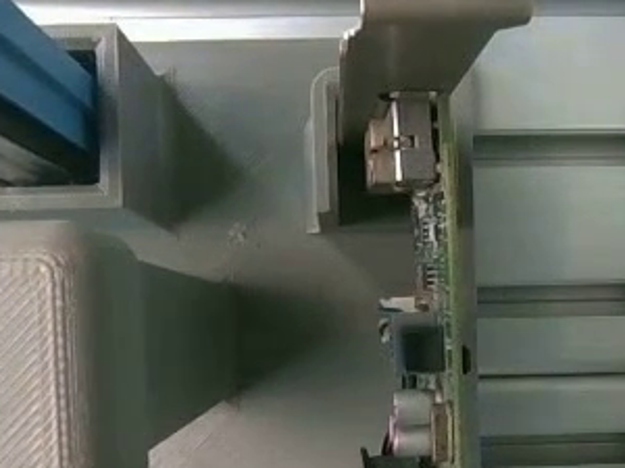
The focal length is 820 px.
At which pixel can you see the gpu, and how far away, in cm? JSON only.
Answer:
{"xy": [423, 356], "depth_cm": 13.6}

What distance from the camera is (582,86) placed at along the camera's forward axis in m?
0.217

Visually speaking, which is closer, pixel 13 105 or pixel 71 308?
pixel 71 308

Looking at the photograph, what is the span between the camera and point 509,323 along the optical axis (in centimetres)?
21.3

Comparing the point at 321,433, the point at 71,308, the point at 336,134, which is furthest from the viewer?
the point at 321,433

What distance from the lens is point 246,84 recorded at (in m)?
0.217

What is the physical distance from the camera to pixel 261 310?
0.690 ft

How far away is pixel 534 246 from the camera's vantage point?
214 millimetres

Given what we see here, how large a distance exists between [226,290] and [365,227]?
3.9 cm

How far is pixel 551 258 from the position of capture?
0.700ft

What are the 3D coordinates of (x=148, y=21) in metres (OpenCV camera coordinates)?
(-0.042, -0.054, 0.225)

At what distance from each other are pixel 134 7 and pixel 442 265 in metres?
0.131

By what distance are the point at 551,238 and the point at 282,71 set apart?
0.082 metres

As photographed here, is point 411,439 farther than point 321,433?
No

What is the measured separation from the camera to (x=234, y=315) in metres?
0.210

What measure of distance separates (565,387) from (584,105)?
0.245 ft

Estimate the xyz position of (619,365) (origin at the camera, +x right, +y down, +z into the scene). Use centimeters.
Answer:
(8.1, 3.4, 20.9)

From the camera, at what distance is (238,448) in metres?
0.207
